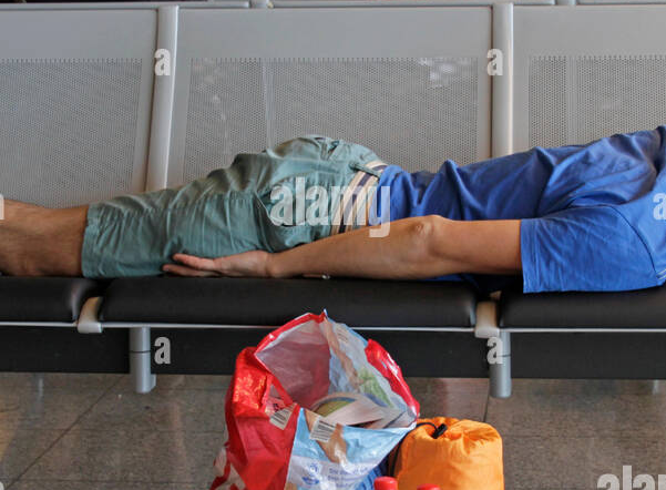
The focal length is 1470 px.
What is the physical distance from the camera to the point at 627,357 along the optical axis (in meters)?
2.80

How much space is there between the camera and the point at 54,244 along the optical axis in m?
3.16

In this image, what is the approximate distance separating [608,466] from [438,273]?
103cm

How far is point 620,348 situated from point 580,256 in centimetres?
21

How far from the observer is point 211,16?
372 cm

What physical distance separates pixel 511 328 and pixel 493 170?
1.77 ft

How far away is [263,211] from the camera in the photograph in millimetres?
3061

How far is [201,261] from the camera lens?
2.99 metres

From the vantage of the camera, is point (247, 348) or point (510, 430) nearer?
point (247, 348)

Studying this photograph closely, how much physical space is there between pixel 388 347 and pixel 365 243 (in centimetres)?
21

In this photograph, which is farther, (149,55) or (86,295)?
(149,55)

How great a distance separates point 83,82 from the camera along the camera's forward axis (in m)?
3.74

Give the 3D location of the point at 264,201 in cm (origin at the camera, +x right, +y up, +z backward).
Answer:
(-14, 9, -309)

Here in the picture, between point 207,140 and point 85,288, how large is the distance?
0.86m

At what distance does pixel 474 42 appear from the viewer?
362 cm

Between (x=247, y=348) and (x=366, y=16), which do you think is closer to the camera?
(x=247, y=348)

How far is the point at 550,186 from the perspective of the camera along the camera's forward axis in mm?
3039

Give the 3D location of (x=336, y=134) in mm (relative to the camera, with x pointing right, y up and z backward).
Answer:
(8, 272, -3632)

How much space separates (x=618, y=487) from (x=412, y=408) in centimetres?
102

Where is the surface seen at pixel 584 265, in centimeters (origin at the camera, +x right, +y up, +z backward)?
(47, -4, -274)

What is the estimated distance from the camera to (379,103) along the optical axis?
3.63 meters
